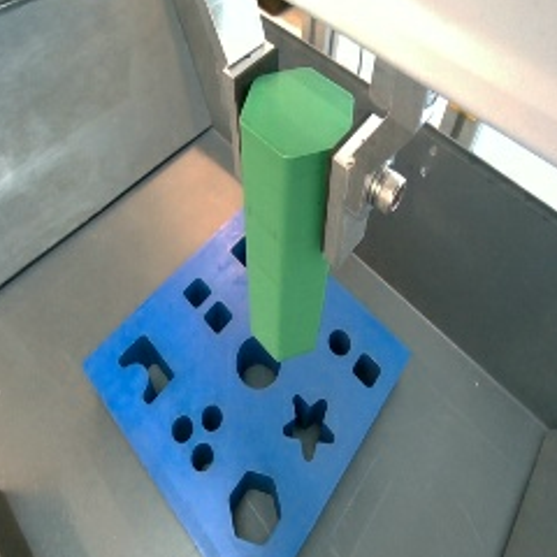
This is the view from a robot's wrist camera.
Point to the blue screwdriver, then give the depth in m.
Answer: Not visible.
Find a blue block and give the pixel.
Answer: (261, 393)
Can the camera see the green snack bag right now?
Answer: No.
